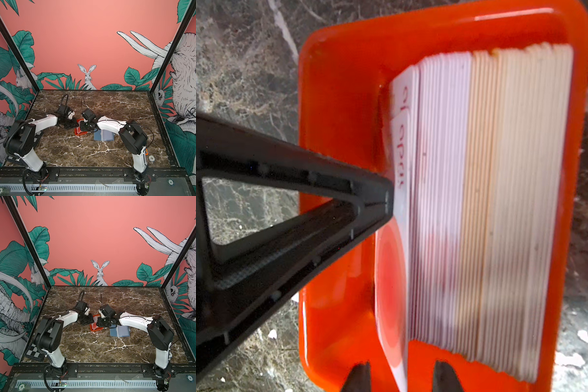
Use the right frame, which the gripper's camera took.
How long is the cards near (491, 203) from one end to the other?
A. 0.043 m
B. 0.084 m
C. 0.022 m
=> B.
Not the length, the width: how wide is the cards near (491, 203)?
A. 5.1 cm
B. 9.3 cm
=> A.
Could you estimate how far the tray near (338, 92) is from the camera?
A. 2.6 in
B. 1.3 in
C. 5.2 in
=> C.
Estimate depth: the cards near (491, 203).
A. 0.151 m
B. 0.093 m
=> B.
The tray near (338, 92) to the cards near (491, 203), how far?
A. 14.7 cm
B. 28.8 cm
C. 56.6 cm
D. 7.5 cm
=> D.
